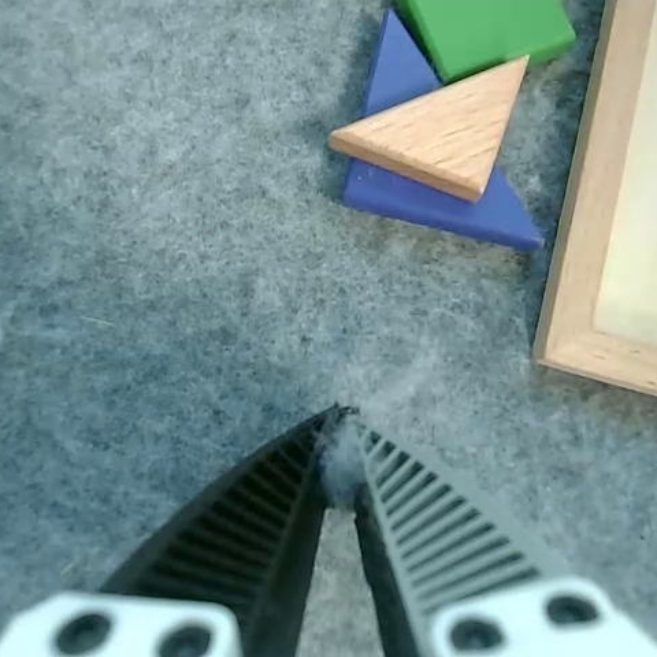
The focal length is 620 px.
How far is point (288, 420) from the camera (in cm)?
13.8
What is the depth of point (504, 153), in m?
0.15
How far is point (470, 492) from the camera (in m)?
0.10
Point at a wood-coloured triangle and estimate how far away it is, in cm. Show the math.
Pixel: (446, 130)
Opposite edges: (426, 95), (468, 201)
Size in the image = √((468 − 426)² + (201 − 95)²) = 114 px
Real size ≈ 2.4 cm
Depth = focal length × real size / size in the image = 620 × 2.4 / 114 = 13.1 cm
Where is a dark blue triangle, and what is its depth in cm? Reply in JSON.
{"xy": [412, 192], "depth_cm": 13.7}
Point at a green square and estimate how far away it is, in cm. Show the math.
Pixel: (481, 28)
Opposite edges: (418, 42), (574, 42)
Size in the image = 574 − 418 = 156 px
Real size ≈ 3.8 cm
Depth = focal length × real size / size in the image = 620 × 3.8 / 156 = 15.1 cm
